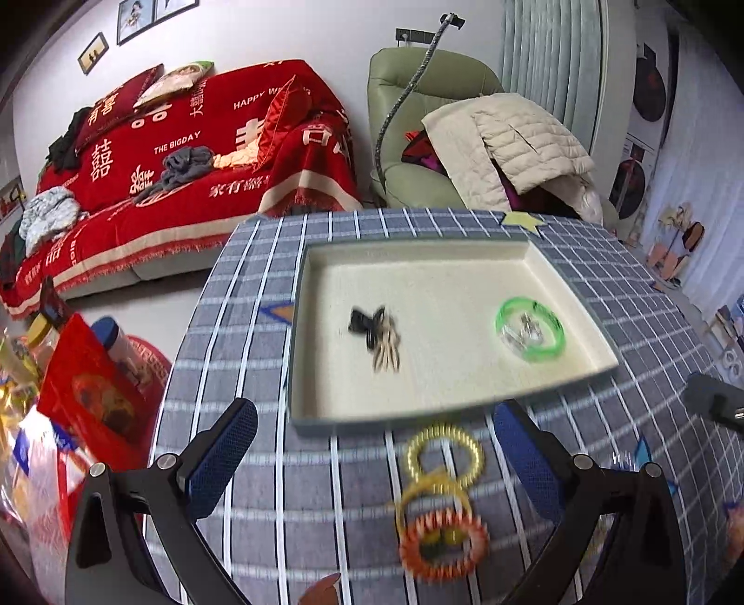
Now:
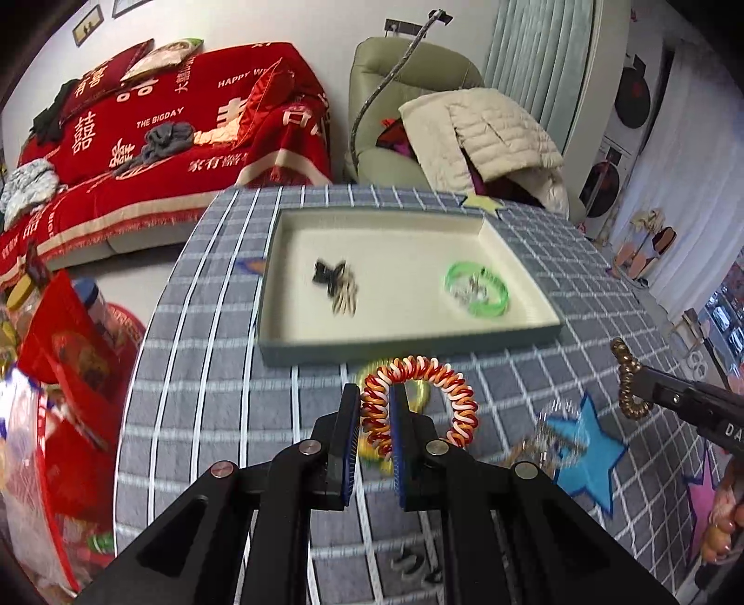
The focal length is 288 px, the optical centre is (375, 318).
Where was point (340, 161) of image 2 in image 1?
[366, 179]
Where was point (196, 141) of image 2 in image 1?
[216, 165]
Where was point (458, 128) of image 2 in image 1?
[486, 137]
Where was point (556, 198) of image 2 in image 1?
[590, 206]
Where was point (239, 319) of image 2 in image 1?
[267, 379]
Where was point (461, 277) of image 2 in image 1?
[512, 315]
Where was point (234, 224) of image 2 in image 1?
[257, 261]
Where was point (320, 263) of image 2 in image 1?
[356, 311]
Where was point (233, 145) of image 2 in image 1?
[253, 167]
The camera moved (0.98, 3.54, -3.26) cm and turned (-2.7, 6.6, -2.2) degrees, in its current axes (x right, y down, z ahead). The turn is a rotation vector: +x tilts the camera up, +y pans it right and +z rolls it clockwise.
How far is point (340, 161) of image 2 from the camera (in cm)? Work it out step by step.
In image 1: (366, 179)
Lens distortion: too large to triangulate
Depth ≈ 147.9 cm
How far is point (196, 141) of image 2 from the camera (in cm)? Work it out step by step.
In image 1: (216, 165)
Lens distortion: too large to triangulate
Depth ≈ 94.4 cm
